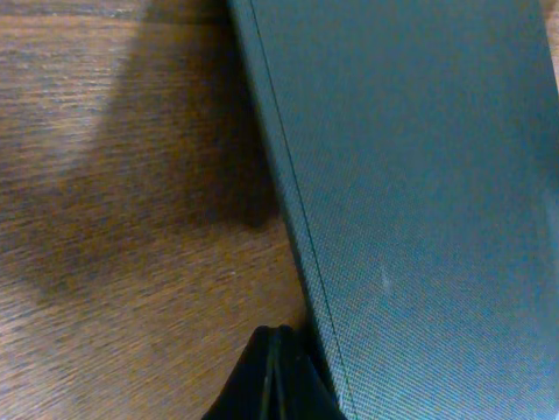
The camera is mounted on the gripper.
(1) Distance of pixel (309, 97) from camera < 4 centimetres?
Solution: no
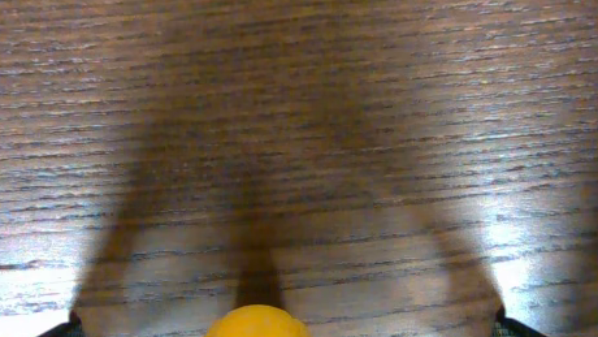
(2) Distance of pixel (167, 212) from camera < 6 centimetres?
Solution: no
